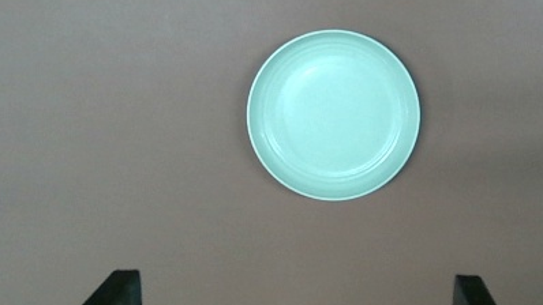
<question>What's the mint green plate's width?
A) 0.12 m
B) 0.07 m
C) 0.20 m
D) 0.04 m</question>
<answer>C</answer>
